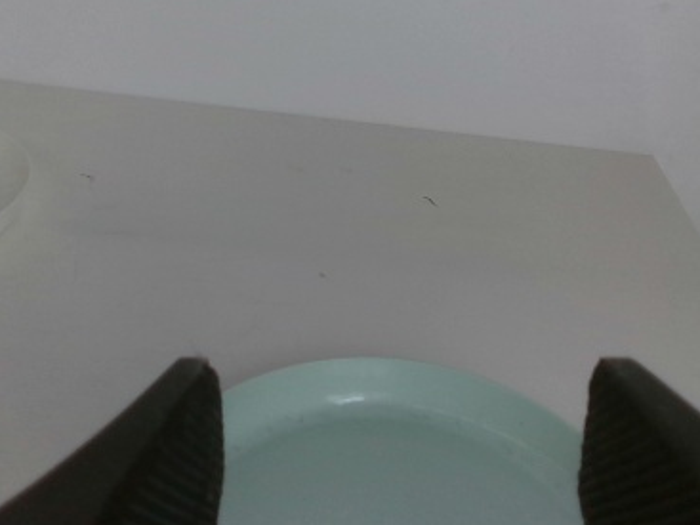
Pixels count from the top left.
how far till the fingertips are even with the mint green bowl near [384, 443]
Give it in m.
Around 0.188 m.

